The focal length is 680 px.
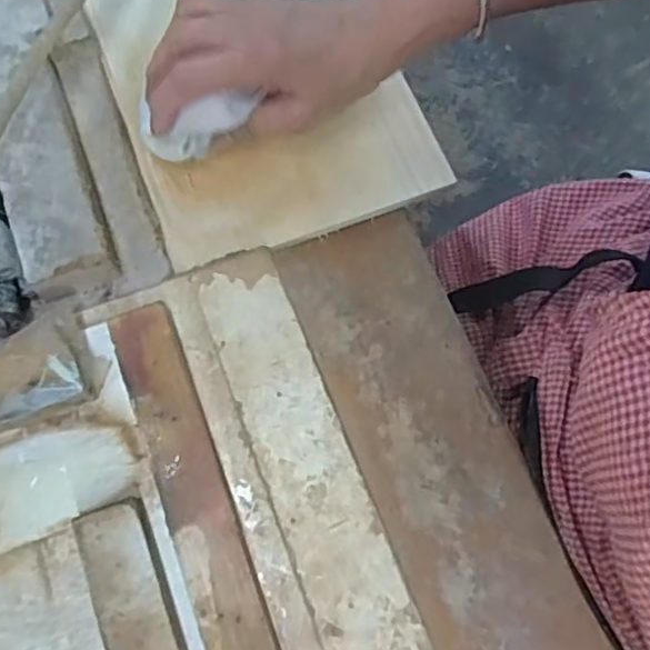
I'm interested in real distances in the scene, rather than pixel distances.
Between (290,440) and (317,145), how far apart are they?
17.6 cm

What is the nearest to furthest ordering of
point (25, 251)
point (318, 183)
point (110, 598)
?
point (110, 598) → point (25, 251) → point (318, 183)

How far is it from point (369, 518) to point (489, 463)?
7.6cm

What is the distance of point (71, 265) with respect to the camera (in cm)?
34.2

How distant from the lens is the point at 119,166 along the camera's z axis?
0.391 m

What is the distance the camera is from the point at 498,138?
1.221 m

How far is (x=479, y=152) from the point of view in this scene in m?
1.213

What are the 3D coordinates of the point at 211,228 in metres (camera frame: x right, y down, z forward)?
(-0.065, -0.056, 0.387)

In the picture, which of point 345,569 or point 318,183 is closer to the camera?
point 345,569

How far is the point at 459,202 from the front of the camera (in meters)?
1.176

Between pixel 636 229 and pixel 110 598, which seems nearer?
pixel 110 598

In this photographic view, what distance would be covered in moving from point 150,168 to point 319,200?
0.329 feet

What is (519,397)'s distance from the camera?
37.2cm

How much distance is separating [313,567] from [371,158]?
0.229 metres

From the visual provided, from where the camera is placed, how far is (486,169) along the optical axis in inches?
47.61

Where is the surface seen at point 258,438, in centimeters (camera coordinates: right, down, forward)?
(-3.4, 5.6, 34.3)

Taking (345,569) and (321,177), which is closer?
(345,569)

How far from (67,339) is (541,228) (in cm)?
29.9

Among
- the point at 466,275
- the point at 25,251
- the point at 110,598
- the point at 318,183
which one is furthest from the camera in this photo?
the point at 466,275

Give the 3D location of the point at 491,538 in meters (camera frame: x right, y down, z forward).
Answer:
(0.086, 0.109, 0.356)

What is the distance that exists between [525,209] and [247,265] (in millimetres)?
208

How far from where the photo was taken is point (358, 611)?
1.056 feet

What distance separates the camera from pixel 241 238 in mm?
387
